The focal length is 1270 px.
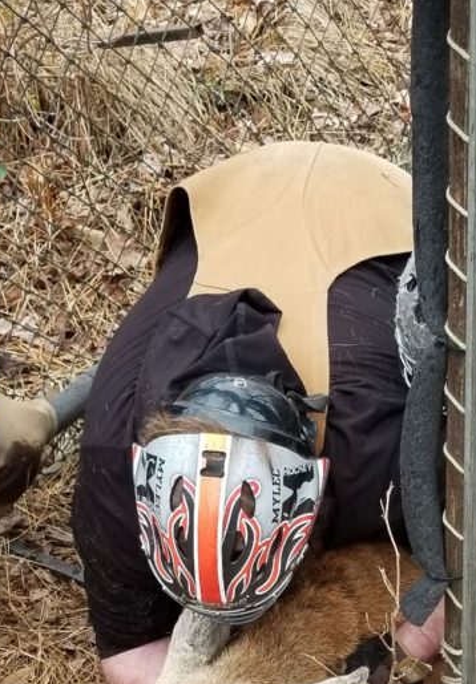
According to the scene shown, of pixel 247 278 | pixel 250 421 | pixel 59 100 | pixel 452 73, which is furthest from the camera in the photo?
pixel 59 100

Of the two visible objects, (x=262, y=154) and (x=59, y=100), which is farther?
(x=59, y=100)

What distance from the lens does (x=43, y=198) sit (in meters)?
5.91

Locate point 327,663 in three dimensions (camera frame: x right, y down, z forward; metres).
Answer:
(0.24, 0.87, 3.39)

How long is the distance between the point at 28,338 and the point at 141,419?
7.43 feet

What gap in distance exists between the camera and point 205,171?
12.7ft

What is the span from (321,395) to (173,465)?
0.51 metres

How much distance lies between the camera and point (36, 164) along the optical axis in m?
6.04

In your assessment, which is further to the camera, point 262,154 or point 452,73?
point 262,154

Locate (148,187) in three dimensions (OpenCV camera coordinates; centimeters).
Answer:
(-41, -71, 594)

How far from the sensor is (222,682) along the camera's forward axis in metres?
3.24

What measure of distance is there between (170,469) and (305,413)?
42 centimetres

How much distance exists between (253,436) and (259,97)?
3.61 meters

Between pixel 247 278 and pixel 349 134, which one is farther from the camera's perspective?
pixel 349 134

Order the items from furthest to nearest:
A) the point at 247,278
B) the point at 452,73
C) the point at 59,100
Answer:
the point at 59,100
the point at 247,278
the point at 452,73

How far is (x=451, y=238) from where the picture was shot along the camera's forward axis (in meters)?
2.49

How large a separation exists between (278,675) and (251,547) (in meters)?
0.56

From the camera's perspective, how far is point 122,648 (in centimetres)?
355

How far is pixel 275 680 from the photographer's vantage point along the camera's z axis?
129 inches

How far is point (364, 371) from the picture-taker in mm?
3351

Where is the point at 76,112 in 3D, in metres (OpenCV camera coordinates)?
(-0.75, -1.07, 6.03)

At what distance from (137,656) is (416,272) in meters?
1.51

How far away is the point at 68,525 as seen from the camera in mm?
4461
